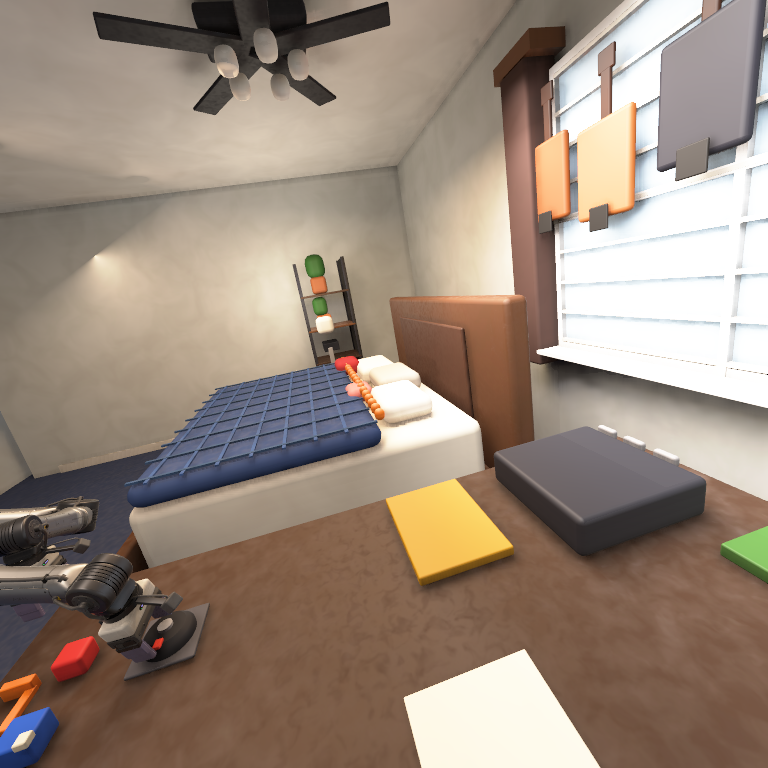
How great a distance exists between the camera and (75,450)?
165.42 inches

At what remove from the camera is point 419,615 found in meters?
0.70

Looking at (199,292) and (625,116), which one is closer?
(625,116)

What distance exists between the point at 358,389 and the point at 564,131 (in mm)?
1645

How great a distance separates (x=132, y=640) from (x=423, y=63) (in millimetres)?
3182

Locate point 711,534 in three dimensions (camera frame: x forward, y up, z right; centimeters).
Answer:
(76.2, -32.8, 71.4)

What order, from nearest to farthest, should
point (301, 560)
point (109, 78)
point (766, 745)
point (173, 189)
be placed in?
point (766, 745) → point (301, 560) → point (109, 78) → point (173, 189)

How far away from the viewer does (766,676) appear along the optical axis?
51.2cm

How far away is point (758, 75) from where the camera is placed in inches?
38.61

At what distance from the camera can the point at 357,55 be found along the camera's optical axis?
212.4 cm

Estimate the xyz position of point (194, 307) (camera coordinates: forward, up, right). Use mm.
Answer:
(4135, 905, -2242)

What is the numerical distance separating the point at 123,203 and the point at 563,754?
5090mm

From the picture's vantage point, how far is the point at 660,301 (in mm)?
1466

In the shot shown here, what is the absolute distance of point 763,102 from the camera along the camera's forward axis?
1.03 m

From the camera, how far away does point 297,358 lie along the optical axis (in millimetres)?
4542

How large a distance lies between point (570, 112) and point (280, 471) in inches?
85.74

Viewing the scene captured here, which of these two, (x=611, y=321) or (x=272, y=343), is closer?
(x=611, y=321)

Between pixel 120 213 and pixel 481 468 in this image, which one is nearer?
pixel 481 468

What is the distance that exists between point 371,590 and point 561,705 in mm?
389

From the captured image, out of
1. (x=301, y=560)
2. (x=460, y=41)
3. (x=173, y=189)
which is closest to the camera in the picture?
(x=301, y=560)

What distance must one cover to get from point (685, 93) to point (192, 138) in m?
3.13

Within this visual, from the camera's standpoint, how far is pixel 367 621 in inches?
27.80

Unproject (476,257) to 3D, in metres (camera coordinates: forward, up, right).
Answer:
(2.936, 1.063, 0.777)
